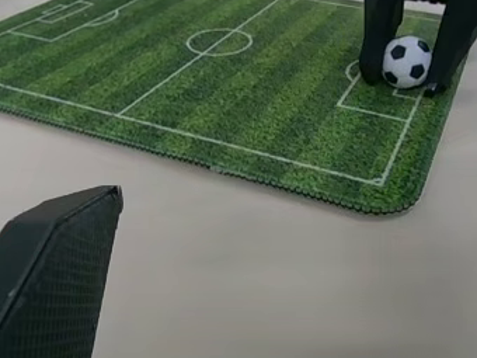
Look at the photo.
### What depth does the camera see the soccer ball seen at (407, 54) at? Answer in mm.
241 mm

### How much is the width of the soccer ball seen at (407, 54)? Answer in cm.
2.0 cm

